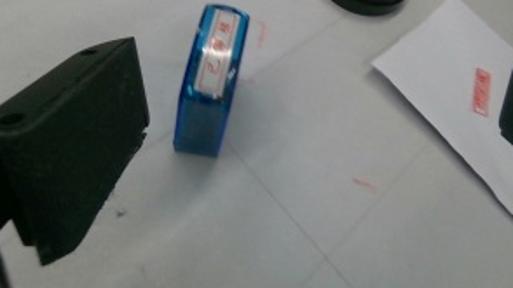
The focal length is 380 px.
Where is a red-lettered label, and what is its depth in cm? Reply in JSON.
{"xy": [482, 88], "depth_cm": 24.1}
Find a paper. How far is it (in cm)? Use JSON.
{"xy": [449, 65], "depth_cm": 24.3}
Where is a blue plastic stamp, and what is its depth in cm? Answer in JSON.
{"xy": [212, 72], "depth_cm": 14.0}
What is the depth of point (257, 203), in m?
0.17
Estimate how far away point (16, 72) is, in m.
0.17
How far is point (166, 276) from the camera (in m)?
0.15
